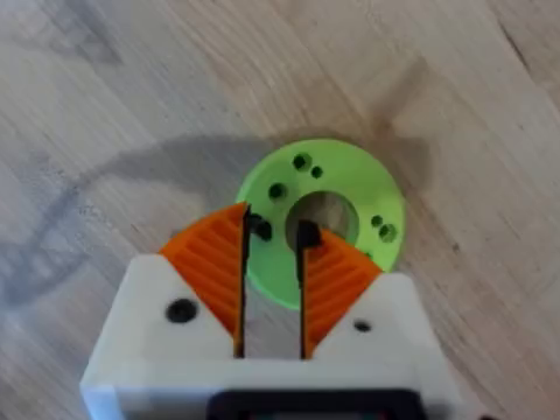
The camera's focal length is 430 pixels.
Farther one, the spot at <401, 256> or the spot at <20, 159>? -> the spot at <401, 256>
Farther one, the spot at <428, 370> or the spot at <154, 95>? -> the spot at <154, 95>
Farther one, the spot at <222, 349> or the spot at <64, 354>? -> the spot at <64, 354>
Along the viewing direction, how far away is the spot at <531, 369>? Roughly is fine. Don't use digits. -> two hundred sixty-four millimetres
